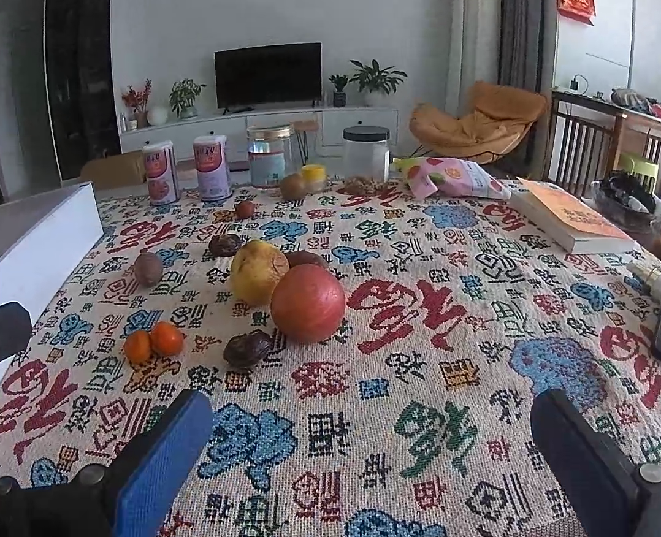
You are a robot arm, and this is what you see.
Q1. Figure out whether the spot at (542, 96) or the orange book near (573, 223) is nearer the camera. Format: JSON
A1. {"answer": "orange book near (573, 223)"}

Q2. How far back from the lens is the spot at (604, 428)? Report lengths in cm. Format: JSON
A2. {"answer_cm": 22.2}

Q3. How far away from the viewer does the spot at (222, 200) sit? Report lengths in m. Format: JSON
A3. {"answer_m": 0.685}

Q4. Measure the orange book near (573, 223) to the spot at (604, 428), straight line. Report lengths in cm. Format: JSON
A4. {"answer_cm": 35.6}

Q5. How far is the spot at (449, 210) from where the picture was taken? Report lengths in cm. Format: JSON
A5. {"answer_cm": 60.6}

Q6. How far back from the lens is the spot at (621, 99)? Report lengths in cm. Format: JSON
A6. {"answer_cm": 168.9}

